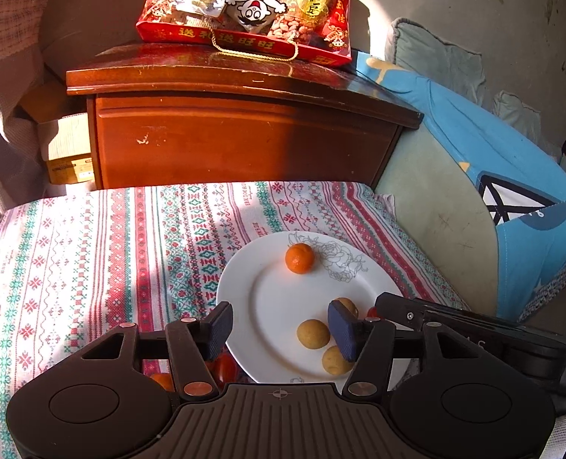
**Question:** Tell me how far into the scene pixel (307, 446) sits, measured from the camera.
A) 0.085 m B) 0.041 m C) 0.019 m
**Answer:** B) 0.041 m

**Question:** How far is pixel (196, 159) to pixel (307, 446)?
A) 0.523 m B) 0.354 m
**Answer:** B) 0.354 m

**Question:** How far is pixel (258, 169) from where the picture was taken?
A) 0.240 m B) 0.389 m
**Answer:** B) 0.389 m

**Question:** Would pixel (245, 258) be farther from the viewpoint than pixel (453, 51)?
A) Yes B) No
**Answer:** B) No

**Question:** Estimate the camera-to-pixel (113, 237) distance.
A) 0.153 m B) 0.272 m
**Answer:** B) 0.272 m

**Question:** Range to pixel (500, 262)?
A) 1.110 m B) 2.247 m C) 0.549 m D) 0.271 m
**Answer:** D) 0.271 m

